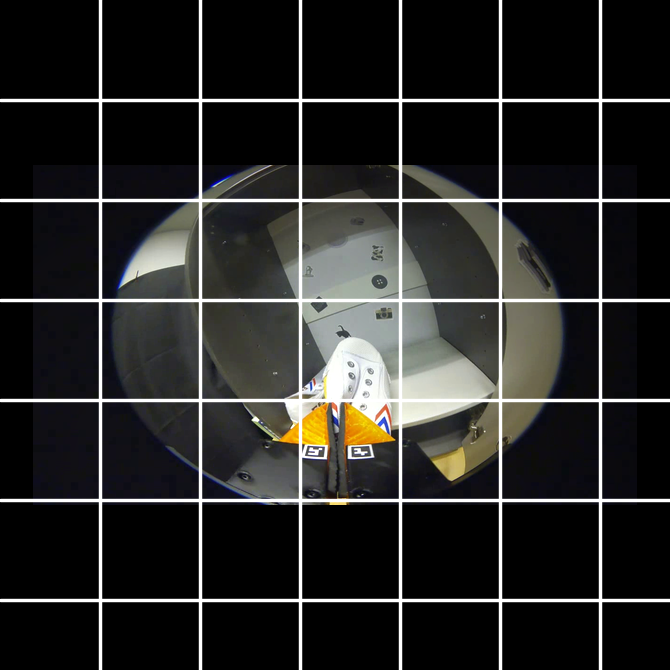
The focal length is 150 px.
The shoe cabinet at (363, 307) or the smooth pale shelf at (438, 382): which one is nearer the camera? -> smooth pale shelf
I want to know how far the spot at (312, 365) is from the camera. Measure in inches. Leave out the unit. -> 14.3
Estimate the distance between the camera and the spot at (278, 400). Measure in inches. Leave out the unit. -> 8.7
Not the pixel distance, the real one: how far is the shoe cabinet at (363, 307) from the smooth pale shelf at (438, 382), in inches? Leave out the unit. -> 10.2
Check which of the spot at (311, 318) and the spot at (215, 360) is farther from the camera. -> spot at (311, 318)
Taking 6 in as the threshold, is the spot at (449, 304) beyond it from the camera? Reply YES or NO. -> YES.
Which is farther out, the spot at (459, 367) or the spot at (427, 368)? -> spot at (427, 368)
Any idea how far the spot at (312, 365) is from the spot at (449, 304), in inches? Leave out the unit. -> 13.5
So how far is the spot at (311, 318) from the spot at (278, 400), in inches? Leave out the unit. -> 10.2
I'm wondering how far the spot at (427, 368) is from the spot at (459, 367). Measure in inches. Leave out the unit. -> 2.6
